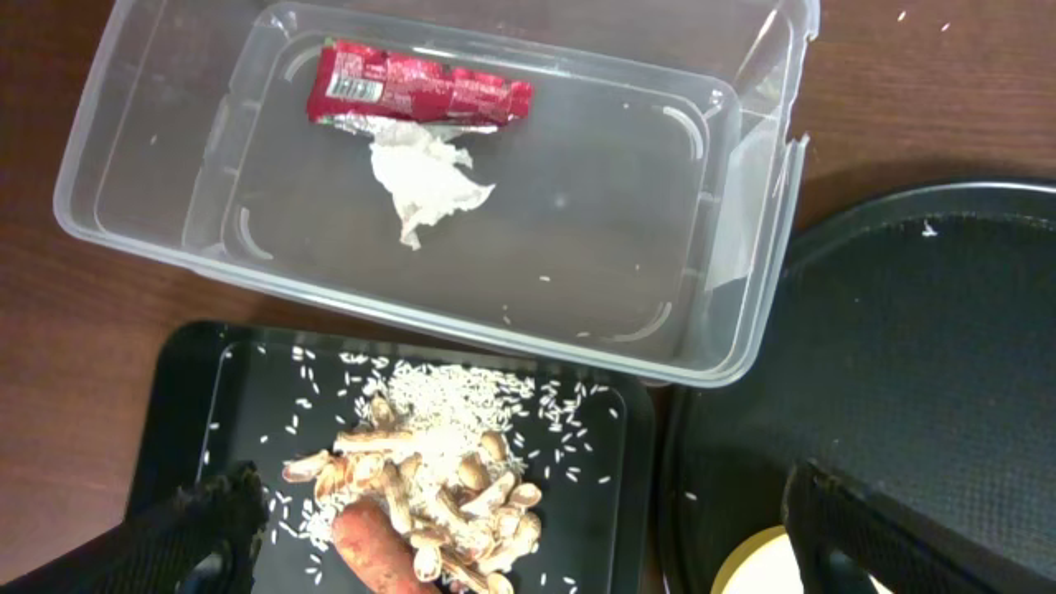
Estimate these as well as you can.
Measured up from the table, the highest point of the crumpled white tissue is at 0.054 m.
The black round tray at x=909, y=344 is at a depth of 0.303 m.
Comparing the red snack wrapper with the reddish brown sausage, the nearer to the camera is the reddish brown sausage.
